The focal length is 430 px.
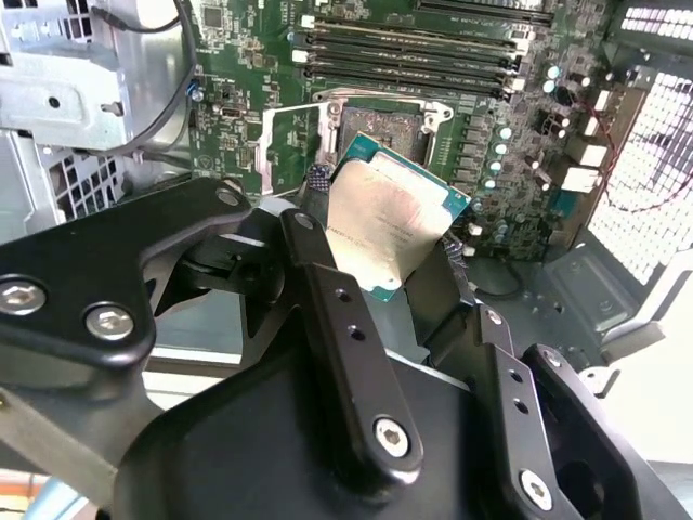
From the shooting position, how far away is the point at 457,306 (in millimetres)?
126

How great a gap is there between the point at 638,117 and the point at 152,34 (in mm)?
334

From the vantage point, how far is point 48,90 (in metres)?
0.229

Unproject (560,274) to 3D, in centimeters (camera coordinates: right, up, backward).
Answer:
(15.8, -1.2, -31.4)

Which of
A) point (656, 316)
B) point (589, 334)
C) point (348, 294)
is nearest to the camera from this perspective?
point (348, 294)

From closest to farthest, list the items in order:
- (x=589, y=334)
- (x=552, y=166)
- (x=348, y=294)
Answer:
1. (x=348, y=294)
2. (x=589, y=334)
3. (x=552, y=166)

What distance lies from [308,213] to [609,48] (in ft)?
0.948

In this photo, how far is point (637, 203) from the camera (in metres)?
0.271

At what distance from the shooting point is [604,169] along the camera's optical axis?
304 millimetres

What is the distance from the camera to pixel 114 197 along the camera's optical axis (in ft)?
1.137

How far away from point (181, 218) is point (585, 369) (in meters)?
0.248

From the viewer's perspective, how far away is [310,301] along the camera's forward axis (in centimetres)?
8.4

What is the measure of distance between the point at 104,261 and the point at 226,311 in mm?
213

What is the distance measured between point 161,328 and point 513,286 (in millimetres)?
264

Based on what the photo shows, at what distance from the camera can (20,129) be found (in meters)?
0.242

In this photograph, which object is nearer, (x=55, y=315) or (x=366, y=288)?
(x=55, y=315)

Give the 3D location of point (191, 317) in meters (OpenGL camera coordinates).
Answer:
(-0.096, -0.037, -0.267)

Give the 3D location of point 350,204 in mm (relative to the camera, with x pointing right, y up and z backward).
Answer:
(2, 18, -142)

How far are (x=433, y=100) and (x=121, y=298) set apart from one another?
0.941 feet

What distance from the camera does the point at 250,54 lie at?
11.57 inches

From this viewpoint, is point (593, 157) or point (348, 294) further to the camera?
point (593, 157)

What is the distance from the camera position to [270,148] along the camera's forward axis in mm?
329

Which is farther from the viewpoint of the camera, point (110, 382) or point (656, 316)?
point (656, 316)
